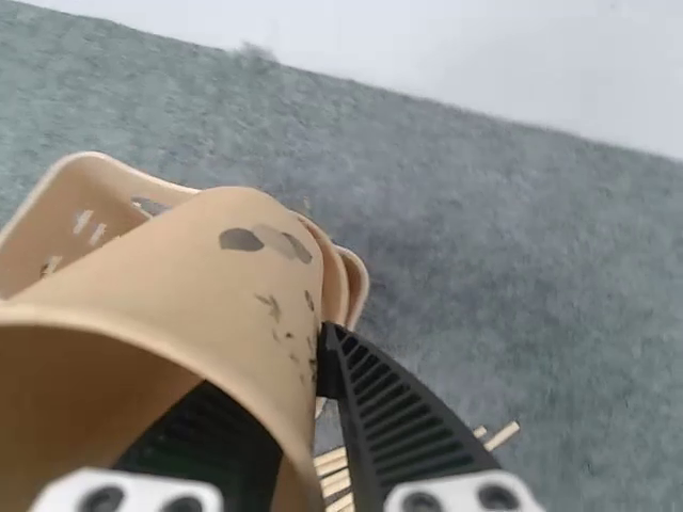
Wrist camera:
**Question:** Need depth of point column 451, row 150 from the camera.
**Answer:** Approx. 0.403 meters.

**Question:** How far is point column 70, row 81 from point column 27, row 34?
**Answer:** Approx. 0.078 meters.

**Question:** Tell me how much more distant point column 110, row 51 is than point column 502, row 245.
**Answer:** Approx. 0.074 meters.

